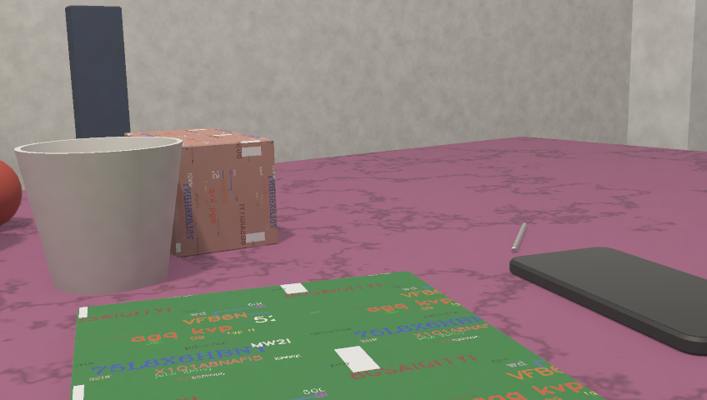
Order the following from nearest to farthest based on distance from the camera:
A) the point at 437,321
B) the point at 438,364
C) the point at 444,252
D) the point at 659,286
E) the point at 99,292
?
the point at 438,364 < the point at 437,321 < the point at 659,286 < the point at 99,292 < the point at 444,252

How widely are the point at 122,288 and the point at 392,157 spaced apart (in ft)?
2.021

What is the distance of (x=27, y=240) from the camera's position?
560 mm

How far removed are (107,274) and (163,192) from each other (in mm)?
54

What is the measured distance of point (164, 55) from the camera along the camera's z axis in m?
3.100

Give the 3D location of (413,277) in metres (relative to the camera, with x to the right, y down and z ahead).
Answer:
(0.032, 0.041, 0.405)

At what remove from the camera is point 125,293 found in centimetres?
42.2

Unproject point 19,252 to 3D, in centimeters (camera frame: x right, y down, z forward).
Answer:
(-22.8, 3.6, 52.2)

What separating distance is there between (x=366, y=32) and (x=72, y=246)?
10.530 feet

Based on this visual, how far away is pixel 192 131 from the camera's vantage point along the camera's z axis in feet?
1.970

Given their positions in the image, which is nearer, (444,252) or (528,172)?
(444,252)

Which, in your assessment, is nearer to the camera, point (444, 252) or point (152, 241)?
point (152, 241)

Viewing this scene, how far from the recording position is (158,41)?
3081mm

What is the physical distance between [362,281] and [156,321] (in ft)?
0.360

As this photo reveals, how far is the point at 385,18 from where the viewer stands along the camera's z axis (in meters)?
3.552

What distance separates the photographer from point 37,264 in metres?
0.490

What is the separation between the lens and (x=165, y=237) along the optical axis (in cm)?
44.1
